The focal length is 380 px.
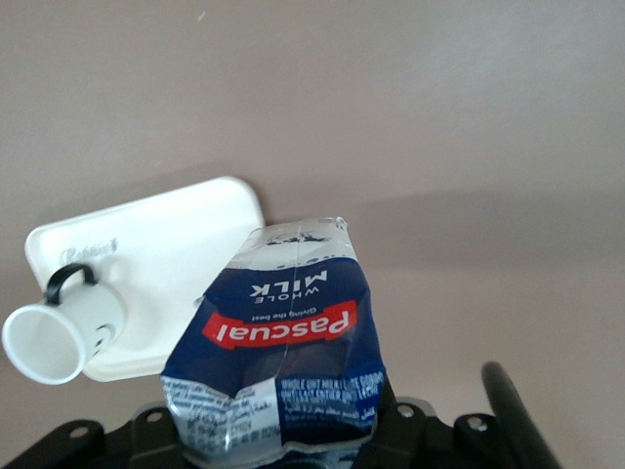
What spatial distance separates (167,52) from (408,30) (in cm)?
24.4

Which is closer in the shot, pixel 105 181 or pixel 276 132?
pixel 276 132

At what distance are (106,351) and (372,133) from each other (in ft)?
1.452

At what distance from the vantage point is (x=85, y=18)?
391 millimetres

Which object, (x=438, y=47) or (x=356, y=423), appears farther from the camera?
(x=438, y=47)

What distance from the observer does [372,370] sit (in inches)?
4.00

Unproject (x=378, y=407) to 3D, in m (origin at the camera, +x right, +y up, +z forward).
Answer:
(0.020, -0.055, 0.121)

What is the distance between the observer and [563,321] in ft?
1.364

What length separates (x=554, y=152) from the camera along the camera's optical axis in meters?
0.369

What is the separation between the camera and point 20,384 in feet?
1.800

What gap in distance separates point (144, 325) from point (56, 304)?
10.8 cm

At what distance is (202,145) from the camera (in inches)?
16.23

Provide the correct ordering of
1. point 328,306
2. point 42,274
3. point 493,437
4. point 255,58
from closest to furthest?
1. point 493,437
2. point 328,306
3. point 255,58
4. point 42,274

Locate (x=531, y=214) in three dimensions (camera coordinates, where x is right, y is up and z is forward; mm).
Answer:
(224, 22, 388)

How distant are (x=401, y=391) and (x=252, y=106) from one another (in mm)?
378

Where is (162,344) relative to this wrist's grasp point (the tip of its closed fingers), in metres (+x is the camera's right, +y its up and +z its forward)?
(-0.187, -0.081, 0.325)

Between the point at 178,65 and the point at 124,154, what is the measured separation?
118 mm

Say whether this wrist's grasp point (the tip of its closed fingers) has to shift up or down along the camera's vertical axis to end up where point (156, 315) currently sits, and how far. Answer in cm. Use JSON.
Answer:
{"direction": "down", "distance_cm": 4.1}

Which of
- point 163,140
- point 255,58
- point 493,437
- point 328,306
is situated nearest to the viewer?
point 493,437

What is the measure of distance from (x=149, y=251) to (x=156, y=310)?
7.8cm

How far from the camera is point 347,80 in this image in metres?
0.375

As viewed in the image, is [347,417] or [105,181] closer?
[347,417]

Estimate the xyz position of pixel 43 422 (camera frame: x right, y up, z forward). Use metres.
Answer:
(-0.409, -0.281, 0.564)

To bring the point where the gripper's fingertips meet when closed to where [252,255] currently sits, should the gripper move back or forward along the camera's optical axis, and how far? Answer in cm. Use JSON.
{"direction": "forward", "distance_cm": 4.0}

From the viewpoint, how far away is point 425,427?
4.27 inches

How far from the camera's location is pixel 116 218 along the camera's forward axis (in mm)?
447

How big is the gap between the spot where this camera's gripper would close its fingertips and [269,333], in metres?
0.048
